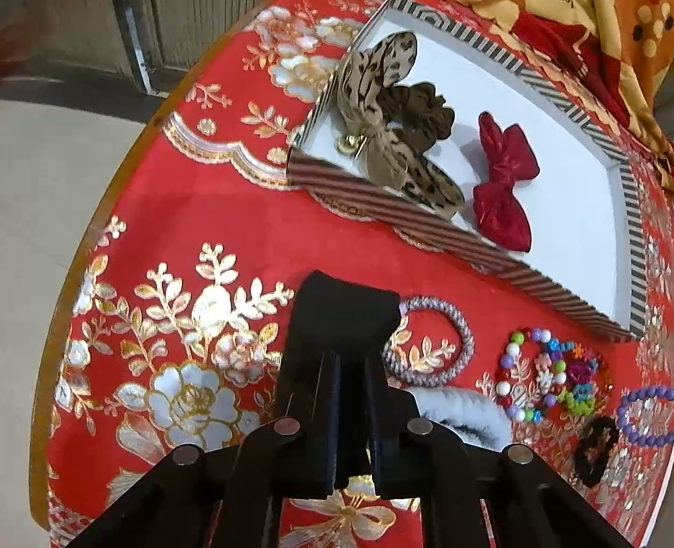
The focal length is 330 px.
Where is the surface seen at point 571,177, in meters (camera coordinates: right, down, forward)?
(0.236, -0.101, 0.259)

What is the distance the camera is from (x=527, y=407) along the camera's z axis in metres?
0.192

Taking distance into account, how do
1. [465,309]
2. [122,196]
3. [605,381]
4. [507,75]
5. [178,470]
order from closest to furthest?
1. [178,470]
2. [122,196]
3. [465,309]
4. [605,381]
5. [507,75]

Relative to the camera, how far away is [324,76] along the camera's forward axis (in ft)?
0.710

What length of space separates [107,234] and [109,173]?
3.650 ft

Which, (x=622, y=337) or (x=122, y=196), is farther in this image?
(x=622, y=337)

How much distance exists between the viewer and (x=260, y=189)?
0.607 feet

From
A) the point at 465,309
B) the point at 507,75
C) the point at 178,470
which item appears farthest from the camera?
the point at 507,75

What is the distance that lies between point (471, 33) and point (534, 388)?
1.048ft

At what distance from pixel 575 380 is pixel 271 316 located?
0.776 feet

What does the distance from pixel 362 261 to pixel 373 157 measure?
0.065m

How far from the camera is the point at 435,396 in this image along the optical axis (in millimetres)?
140

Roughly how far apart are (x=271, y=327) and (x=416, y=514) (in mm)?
149

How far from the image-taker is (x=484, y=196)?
7.50 inches

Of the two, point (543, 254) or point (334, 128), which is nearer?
point (334, 128)

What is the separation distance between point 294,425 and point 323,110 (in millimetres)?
179

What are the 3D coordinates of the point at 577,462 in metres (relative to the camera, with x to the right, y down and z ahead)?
(0.209, 0.163, 0.191)

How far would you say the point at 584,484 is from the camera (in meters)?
0.184

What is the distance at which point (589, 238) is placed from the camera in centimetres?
24.7

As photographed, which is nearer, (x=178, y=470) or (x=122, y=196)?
(x=178, y=470)

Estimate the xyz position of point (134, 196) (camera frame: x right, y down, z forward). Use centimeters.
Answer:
(-11.5, -4.5, 15.6)

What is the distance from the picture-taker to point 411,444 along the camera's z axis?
7.3cm

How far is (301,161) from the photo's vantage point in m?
0.162
